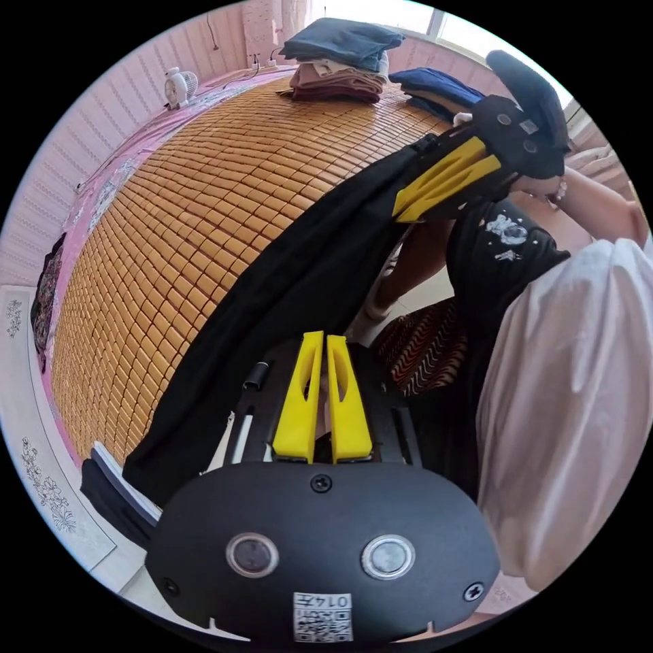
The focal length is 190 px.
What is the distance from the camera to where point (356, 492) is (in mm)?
43

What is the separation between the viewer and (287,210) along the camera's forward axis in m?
0.26

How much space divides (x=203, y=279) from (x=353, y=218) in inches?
9.50

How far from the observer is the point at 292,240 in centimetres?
24.6

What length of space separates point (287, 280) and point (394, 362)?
1.099 ft

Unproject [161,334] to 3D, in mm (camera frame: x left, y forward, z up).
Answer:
(266, 235, -2)

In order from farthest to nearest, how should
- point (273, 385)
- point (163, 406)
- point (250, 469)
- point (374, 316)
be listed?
1. point (374, 316)
2. point (163, 406)
3. point (273, 385)
4. point (250, 469)

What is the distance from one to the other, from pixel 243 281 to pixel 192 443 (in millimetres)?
254

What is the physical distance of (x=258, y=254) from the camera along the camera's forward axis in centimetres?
24.9

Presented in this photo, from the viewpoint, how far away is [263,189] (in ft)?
0.86

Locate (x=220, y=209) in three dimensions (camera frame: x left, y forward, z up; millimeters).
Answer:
(188, 256, 213)

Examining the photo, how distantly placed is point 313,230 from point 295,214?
0.05 metres

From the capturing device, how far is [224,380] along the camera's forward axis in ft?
0.76

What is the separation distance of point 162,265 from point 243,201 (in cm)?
18.0

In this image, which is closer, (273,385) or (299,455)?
(299,455)

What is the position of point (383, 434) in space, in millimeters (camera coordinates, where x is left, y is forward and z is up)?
(-20, 64, -38)

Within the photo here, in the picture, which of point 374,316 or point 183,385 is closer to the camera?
point 183,385

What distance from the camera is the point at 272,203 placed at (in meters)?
0.26

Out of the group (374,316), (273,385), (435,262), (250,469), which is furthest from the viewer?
(374,316)

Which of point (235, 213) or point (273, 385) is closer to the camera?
point (273, 385)

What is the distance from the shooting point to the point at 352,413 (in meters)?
0.07

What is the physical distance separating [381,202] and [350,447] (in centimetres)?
31.9

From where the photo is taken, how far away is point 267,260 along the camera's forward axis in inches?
9.59
